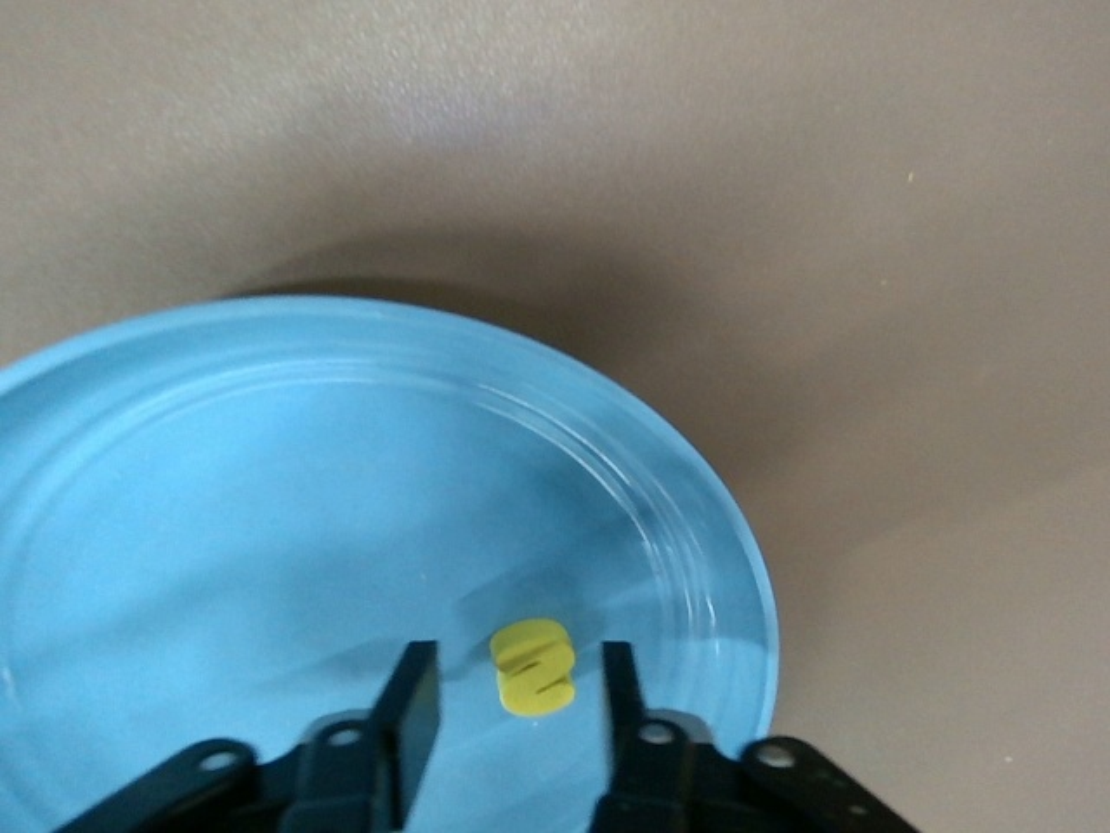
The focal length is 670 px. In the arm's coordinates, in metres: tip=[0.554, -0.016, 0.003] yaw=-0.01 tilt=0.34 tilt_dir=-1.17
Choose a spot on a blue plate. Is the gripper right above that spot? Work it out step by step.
Blue plate: at (261, 493)
Going straight down, the gripper lands at: (517, 669)
Gap right in the image ≈ -0.053 m
Gap up in the image ≈ 0.052 m
Image right, in the arm's axes = (cos(yaw), sin(yaw)) = (cos(-0.01), sin(-0.01)) = (1.000, -0.010)
Image up, in the arm's axes = (-sin(yaw), cos(yaw)) = (0.010, 1.000)
Move = gap right * image right + gap up * image up = -0.053 * (1.000, -0.010) + 0.052 * (0.010, 1.000) = (-0.052, 0.053) m
Goal = tip + move = (0.554, -0.016) + (-0.052, 0.053) = (0.502, 0.037) m
Length of the move = sqrt((-0.052)^2 + 0.053^2) = 0.074 m
Lined up (within 0.02 m)? 0.074 >= 0.02, so no
